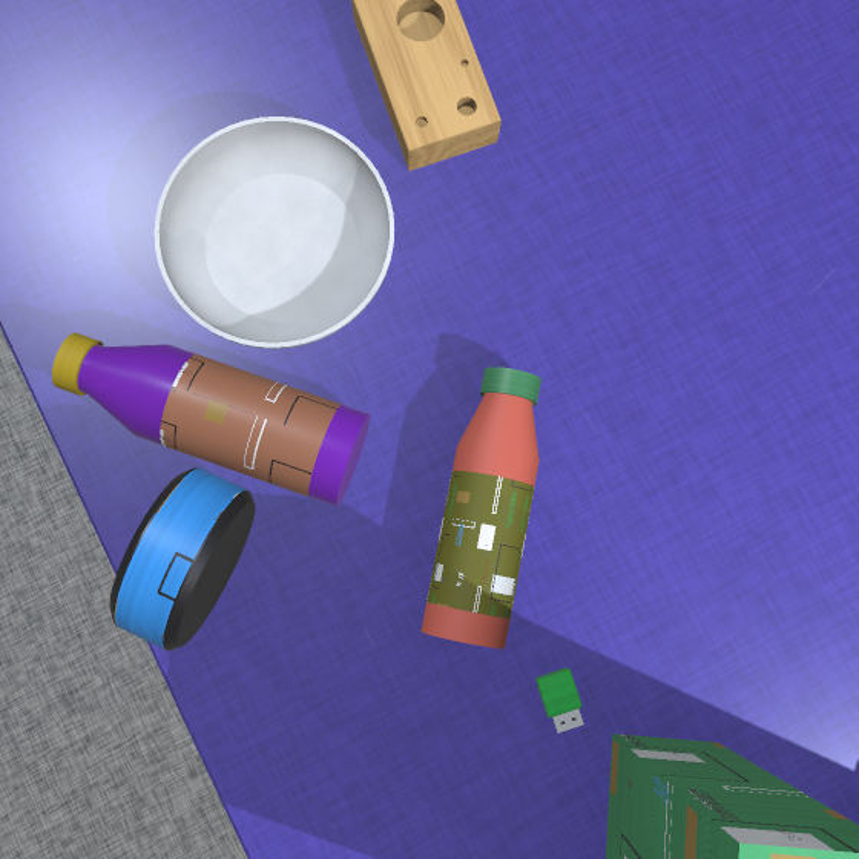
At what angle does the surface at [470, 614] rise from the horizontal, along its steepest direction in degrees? 1 degree
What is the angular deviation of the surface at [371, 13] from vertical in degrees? 90 degrees
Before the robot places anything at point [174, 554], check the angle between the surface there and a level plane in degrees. 4 degrees
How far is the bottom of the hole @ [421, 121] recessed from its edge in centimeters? 0.4cm
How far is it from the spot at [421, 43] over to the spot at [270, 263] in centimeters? 14.3cm
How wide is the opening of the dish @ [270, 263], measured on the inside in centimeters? 12.0cm
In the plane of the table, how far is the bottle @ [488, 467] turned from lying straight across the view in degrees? 79 degrees
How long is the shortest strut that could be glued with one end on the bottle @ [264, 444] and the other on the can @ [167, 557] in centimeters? 0.7cm
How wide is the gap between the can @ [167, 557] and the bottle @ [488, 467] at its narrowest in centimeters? 9.4cm
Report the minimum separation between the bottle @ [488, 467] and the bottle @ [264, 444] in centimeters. 4.8cm
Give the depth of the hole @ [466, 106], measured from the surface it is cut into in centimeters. 1.1cm
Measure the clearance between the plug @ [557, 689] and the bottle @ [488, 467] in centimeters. 2.6cm
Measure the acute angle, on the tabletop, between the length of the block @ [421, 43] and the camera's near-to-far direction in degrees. 23 degrees
